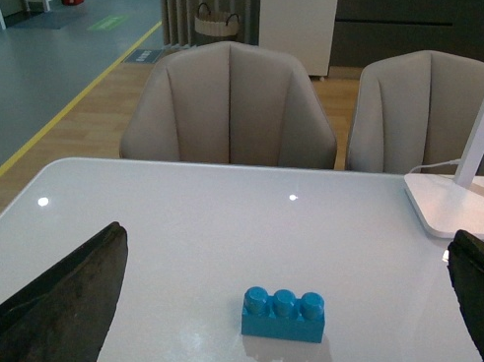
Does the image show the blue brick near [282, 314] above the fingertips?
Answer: No
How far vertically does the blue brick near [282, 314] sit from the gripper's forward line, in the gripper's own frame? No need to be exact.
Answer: Down by 306 millimetres
